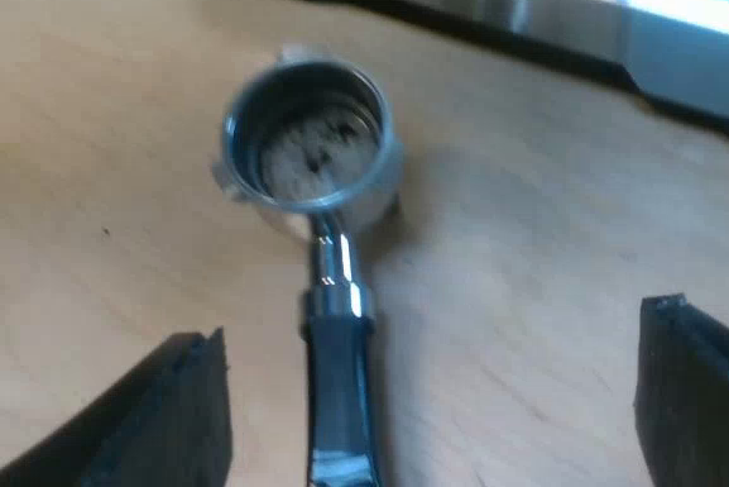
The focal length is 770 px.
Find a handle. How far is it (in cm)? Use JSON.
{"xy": [341, 423], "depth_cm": 24.5}
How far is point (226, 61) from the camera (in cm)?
37.0
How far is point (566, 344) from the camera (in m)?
0.279
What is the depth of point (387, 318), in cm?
29.3
